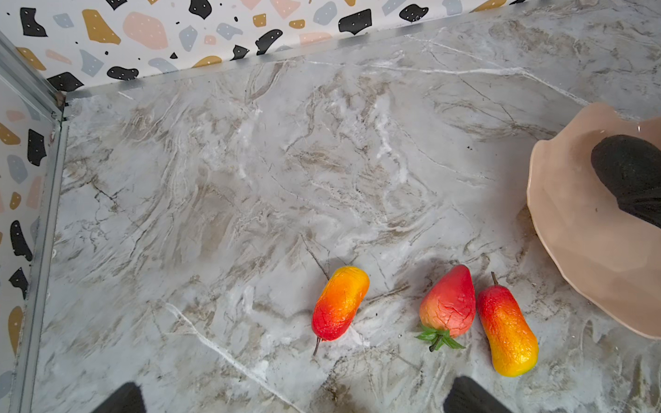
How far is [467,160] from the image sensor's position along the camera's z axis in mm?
441

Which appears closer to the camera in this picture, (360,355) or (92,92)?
(360,355)

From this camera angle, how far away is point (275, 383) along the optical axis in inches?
12.58

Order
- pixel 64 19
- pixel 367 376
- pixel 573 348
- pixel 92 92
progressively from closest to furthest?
pixel 367 376 < pixel 573 348 < pixel 64 19 < pixel 92 92

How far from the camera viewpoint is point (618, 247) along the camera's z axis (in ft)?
1.287

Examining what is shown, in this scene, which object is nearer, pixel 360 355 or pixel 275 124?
pixel 360 355

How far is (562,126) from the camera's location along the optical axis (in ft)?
1.534

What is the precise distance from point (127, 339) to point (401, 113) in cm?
44.9

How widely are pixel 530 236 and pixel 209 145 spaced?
42.9cm

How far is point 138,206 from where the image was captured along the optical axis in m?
0.397

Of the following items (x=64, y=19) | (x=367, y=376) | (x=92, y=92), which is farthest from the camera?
(x=92, y=92)

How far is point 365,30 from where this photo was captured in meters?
0.563

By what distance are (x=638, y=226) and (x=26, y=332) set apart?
2.513 ft

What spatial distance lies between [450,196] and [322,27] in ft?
1.100

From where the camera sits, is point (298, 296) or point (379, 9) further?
point (379, 9)

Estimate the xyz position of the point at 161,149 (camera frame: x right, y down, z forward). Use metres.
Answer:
(-0.249, -0.078, 0.435)

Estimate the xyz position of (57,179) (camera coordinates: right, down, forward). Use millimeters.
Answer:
(-396, -37, 411)

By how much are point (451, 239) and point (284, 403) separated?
258 mm

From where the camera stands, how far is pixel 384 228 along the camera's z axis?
39.7 centimetres

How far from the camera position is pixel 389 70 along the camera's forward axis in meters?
0.505

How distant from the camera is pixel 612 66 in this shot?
515mm

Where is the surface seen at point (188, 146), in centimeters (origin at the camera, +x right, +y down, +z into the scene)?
(-20.9, -8.0, 43.8)

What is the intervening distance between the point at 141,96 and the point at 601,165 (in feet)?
1.998
